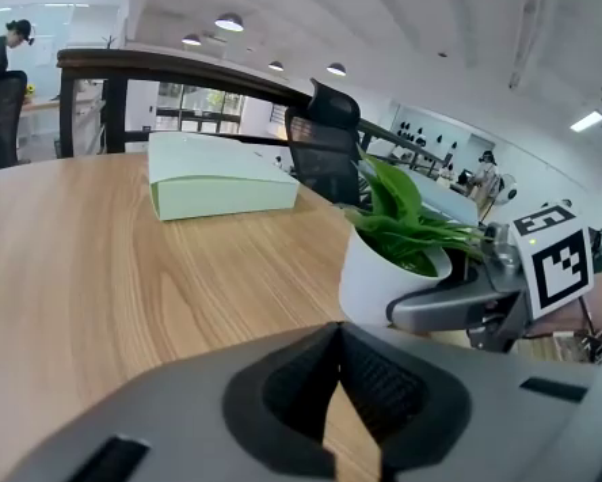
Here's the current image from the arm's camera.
Relative to the camera, the pot at 377,279 sits at a depth of 16.3 cm.
Checking the point at 423,277 against the point at 252,308, the farther from the camera turns out to be the point at 252,308.
A straight line from the pot at 377,279 to the point at 153,200 would be 28.3 cm long.
Of the point at 153,200 and the point at 441,241, the one with the larger depth is the point at 153,200.
In this image, the depth of the point at 199,213 is roughly 29.0 cm.
From the lens, the point at 210,182 is about 27.4 cm away.
Looking through the camera, the point at 381,33 is about 310.7 cm away.
